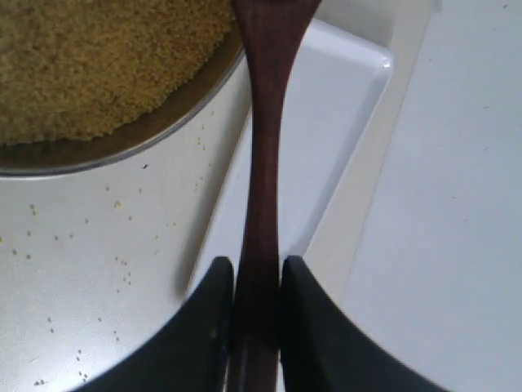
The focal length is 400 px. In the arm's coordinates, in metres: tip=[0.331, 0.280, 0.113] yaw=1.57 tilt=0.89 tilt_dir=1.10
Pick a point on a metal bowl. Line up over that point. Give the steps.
Metal bowl: pixel (62, 157)
Where the gripper would land: (55, 125)
Error right in the image ≈ -0.021 m
Error up in the image ≈ 0.026 m (as if seen from straight overhead; perspective puts the point's pixel below the landing spot)
Image right, in the arm's axes = (cos(yaw), sin(yaw)) = (cos(1.57), sin(1.57)) = (0.001, 1.000)
Image up, in the arm's axes = (-sin(yaw), cos(yaw)) = (-1.000, 0.001)
Move = error right × image right + error up × image up = -0.021 × (0.001, 1.000) + 0.026 × (-1.000, 0.001) = (-0.026, -0.021) m
New position = tip + move = (0.331, 0.280) + (-0.026, -0.021) = (0.305, 0.259) m
Distance to move = √((-0.026)² + (-0.021)²) = 0.033 m
Lined up to begin with (within 0.02 m)? 0.033 ≥ 0.02, so no
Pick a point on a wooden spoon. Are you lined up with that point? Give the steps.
Wooden spoon: pixel (272, 24)
Where the gripper would land: (55, 125)
Error right in the image ≈ 0.028 m
Error up in the image ≈ 0.064 m
Image right, in the arm's axes = (cos(yaw), sin(yaw)) = (cos(1.57), sin(1.57)) = (0.001, 1.000)
Image up, in the arm's axes = (-sin(yaw), cos(yaw)) = (-1.000, 0.001)
Move = error right × image right + error up × image up = 0.028 × (0.001, 1.000) + 0.064 × (-1.000, 0.001) = (-0.064, 0.028) m
New position = tip + move = (0.331, 0.280) + (-0.064, 0.028) = (0.267, 0.308) m
Distance to move = √((-0.064)² + 0.028²) = 0.070 m
Lined up (within 0.02 m)? 0.070 ≥ 0.02, so no
